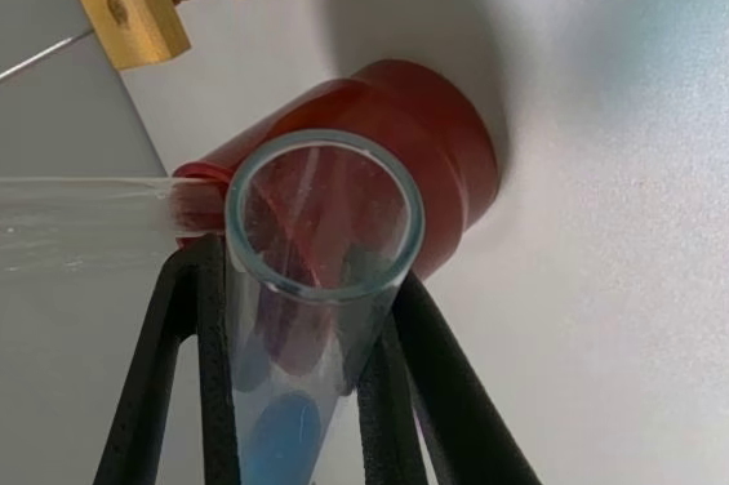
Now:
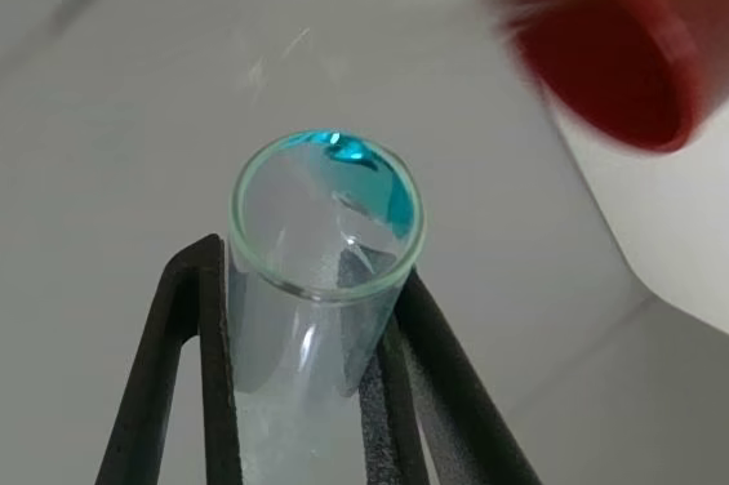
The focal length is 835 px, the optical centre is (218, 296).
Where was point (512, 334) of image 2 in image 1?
out of view
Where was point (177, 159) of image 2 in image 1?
out of view
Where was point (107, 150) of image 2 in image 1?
out of view
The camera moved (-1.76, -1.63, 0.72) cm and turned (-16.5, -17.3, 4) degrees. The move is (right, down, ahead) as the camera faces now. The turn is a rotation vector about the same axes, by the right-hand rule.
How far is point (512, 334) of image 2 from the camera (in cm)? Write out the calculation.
Same point in image 1: out of view, so can't triangulate
Depth ≈ 57.4 cm
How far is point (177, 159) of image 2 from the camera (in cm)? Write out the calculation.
Same point in image 1: out of view, so can't triangulate
Depth ≈ 45.0 cm
